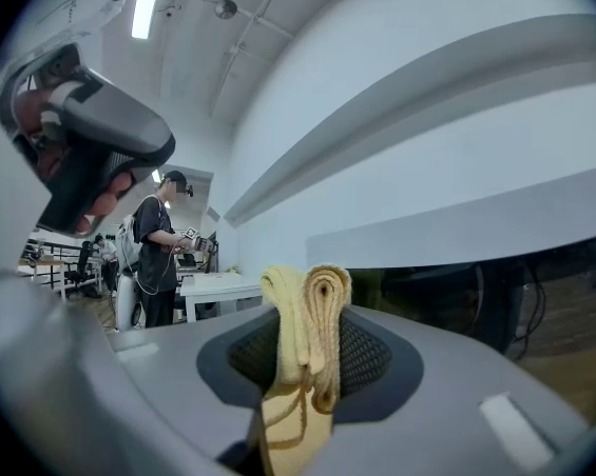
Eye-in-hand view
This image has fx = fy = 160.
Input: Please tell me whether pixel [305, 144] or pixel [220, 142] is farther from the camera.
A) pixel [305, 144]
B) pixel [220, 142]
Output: B)
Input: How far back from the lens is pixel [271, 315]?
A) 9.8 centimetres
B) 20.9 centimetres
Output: A)
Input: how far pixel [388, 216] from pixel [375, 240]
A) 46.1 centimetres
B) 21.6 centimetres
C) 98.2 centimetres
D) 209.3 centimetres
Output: A)
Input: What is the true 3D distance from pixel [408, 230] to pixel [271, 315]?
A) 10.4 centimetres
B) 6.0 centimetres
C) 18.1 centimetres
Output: A)
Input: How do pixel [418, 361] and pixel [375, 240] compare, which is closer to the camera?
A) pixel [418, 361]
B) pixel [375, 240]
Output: A)
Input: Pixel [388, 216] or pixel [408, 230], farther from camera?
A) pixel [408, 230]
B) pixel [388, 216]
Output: B)
